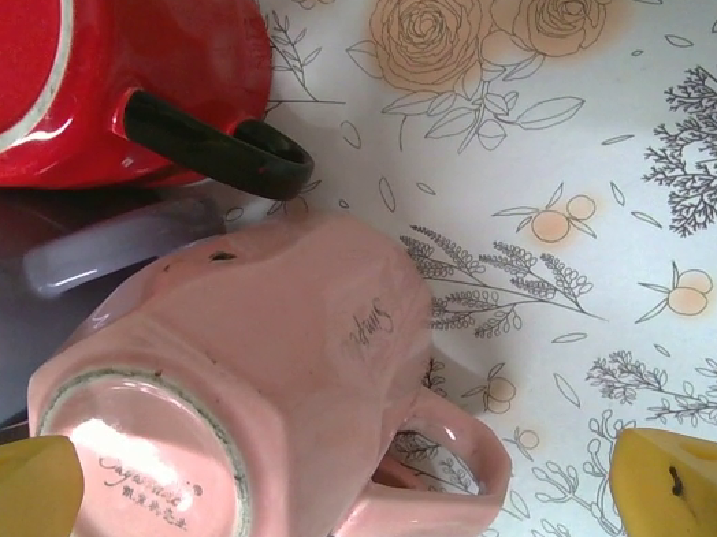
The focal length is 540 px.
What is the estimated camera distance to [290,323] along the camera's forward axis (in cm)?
10.9

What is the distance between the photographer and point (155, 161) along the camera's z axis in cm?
15.6

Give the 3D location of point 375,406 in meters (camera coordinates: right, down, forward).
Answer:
(0.004, 0.031, 0.121)

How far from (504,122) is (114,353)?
0.452ft

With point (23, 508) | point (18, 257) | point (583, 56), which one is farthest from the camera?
point (583, 56)

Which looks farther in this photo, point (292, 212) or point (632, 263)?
point (292, 212)

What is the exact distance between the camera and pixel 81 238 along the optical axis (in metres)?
0.146

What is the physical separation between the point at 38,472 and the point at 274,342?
0.143 feet

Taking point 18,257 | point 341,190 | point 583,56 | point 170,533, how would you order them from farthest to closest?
point 341,190 → point 583,56 → point 18,257 → point 170,533

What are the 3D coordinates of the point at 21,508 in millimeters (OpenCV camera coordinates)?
(-49, 35, 76)

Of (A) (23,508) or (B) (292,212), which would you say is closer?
(A) (23,508)

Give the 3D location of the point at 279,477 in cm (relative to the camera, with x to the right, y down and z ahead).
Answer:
(-1.4, 3.7, 9.4)

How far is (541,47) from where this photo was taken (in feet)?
0.554

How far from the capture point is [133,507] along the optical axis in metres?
0.102

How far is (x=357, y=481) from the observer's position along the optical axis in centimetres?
11.6

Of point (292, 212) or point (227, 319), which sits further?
point (292, 212)

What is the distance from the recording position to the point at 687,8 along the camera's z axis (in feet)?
0.517

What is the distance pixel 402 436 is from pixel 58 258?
13.4 centimetres

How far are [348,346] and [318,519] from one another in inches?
1.39

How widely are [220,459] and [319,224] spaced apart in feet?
0.268

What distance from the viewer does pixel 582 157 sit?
0.564 feet

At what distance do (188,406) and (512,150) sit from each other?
0.132 meters

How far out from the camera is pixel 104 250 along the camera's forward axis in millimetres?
148
